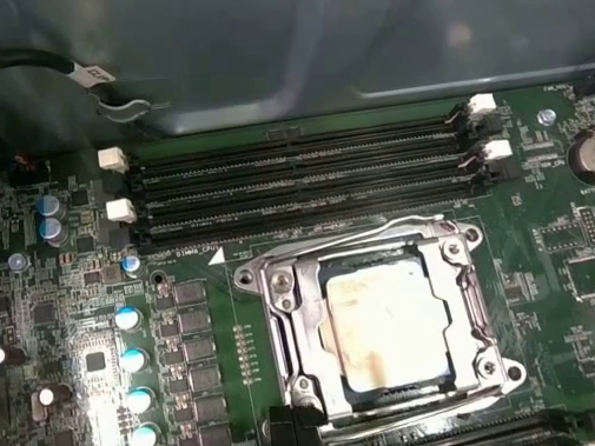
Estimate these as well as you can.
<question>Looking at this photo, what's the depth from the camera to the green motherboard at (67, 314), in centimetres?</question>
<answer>I'd say 16.3 centimetres.</answer>
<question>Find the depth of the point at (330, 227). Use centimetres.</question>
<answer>It's 18.7 centimetres away.</answer>
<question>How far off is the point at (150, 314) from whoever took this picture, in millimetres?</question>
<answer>The camera is 168 millimetres from the point at (150, 314).</answer>
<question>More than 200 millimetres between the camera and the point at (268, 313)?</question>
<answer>Nope.</answer>
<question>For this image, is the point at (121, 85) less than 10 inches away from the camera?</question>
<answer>Yep.</answer>
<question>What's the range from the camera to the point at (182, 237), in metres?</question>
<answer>0.176 metres.</answer>
